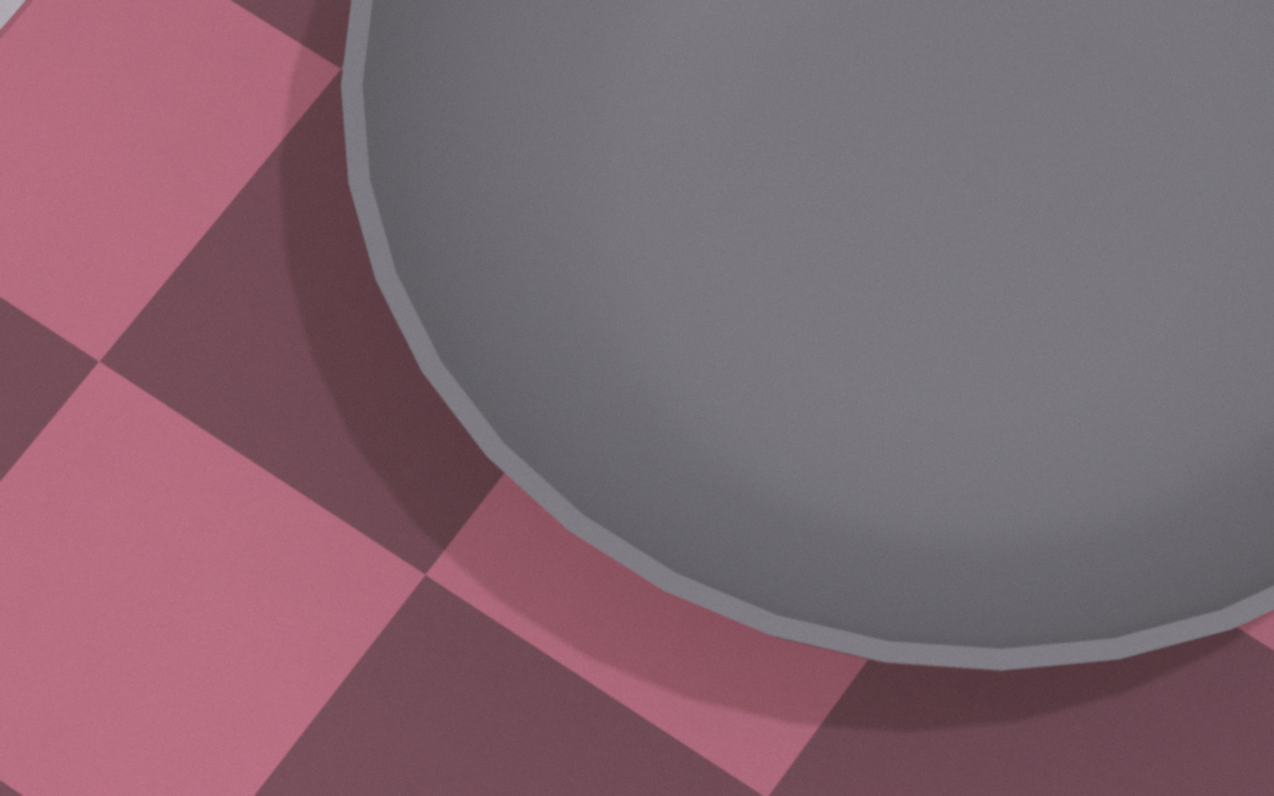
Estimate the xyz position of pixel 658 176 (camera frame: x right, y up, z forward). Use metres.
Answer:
(0.003, 0.033, 0.679)

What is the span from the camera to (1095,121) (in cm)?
68.2

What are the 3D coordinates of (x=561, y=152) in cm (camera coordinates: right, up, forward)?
(-1.1, 3.6, 67.4)

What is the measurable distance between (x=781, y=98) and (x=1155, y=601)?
0.343ft

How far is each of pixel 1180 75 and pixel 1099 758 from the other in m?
0.11

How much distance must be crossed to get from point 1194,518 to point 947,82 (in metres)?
0.08

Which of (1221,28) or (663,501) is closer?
(663,501)

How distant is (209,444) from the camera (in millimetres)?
667

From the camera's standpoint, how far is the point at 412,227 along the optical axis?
64.6cm

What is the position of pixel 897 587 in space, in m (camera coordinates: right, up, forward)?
(0.036, -0.027, 0.639)

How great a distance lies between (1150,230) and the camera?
26.56 inches

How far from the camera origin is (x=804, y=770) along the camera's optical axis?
644 mm

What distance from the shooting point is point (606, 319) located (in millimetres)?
665

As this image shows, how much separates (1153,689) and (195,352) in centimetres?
14.9

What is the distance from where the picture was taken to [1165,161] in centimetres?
67.9

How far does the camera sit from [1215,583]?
629 mm

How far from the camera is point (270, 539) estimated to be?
660 millimetres

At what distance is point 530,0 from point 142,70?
6.2 centimetres

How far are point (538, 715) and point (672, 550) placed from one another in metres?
0.04
